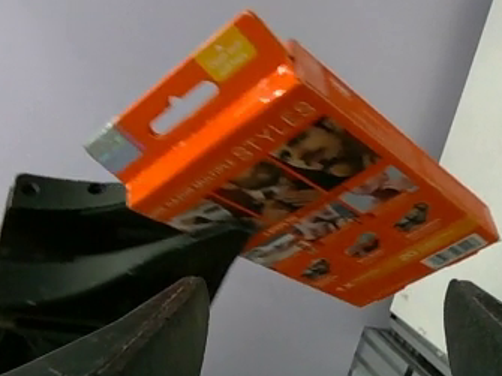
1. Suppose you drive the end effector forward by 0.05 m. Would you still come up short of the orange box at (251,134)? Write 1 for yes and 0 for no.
1
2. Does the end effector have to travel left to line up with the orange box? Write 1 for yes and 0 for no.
1
